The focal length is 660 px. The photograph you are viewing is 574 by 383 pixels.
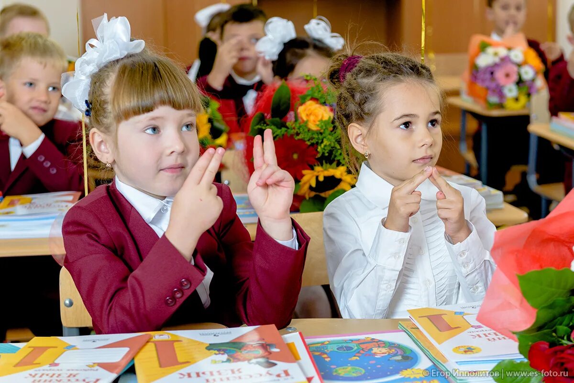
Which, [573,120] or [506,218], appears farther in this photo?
[573,120]

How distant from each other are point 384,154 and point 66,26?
2.37 metres

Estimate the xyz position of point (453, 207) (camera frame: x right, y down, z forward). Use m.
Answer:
(0.33, 0.03, 1.31)

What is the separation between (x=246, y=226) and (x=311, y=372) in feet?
3.81

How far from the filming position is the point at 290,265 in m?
1.17

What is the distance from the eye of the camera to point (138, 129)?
4.11 feet

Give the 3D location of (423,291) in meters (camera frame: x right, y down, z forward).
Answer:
(0.30, 0.22, 1.47)

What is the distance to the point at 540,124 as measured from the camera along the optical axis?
380 cm

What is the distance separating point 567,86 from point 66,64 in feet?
10.3

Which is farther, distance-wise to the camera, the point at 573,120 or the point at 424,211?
the point at 573,120

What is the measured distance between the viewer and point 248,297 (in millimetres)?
1271

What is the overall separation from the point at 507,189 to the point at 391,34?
2444 millimetres

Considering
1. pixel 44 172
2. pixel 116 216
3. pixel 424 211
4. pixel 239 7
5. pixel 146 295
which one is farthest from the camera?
pixel 239 7

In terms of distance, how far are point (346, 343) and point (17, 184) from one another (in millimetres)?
1961

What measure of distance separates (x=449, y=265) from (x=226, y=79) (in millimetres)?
2499

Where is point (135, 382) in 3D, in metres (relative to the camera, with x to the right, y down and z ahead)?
(-0.21, 0.26, 0.89)

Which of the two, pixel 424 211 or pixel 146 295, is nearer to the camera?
pixel 146 295

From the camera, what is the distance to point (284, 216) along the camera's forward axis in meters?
1.17

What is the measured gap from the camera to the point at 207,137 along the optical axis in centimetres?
239

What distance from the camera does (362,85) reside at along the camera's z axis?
5.19 ft

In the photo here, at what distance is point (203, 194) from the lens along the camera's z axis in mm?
1088

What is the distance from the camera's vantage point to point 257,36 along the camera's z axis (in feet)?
12.8

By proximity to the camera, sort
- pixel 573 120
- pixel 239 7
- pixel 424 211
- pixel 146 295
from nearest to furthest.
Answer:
pixel 146 295
pixel 424 211
pixel 573 120
pixel 239 7
